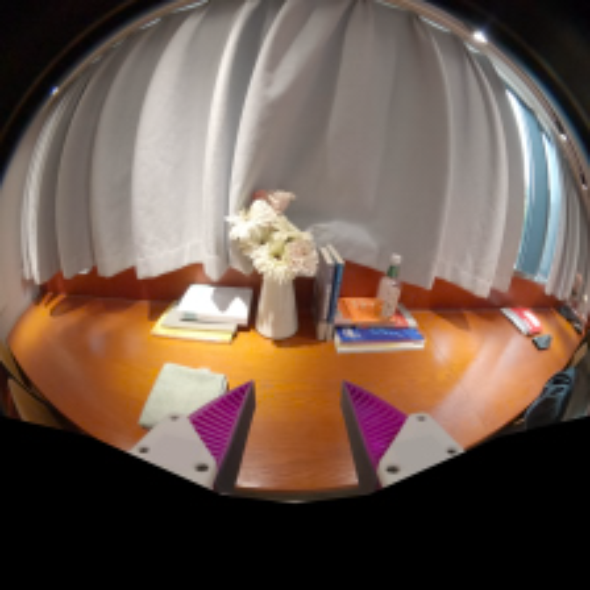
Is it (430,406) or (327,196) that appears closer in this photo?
(430,406)

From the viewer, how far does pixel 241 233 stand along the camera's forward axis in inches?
19.91

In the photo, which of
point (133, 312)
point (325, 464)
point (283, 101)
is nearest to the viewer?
point (325, 464)

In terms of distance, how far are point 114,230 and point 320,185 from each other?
0.692m

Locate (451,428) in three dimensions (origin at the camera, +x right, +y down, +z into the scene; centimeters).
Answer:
(36.9, 31.6, 37.3)

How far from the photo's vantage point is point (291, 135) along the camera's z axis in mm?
545

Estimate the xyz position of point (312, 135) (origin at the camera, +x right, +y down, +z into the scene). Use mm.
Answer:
(48, -456, 547)

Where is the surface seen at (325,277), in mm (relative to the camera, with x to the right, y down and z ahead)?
(80, -44, 617)

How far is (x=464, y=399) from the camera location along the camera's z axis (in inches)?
17.41

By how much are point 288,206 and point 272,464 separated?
660 mm

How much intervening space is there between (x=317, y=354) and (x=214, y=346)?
29.1cm

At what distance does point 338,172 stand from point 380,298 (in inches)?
16.09

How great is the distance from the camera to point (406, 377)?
53.5 cm

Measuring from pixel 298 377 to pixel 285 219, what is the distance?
0.389 m

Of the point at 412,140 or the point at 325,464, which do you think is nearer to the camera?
the point at 325,464

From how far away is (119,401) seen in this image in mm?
387

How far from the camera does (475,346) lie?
2.069ft

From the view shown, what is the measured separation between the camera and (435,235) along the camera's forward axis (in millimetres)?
576

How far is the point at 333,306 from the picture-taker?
622mm

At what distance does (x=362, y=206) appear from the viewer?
0.678 metres

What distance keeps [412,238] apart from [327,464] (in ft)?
2.124

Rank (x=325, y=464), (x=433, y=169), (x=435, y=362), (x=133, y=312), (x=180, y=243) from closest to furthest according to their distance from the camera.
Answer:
(x=325, y=464) → (x=433, y=169) → (x=435, y=362) → (x=180, y=243) → (x=133, y=312)

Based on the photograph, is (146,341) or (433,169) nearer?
(433,169)
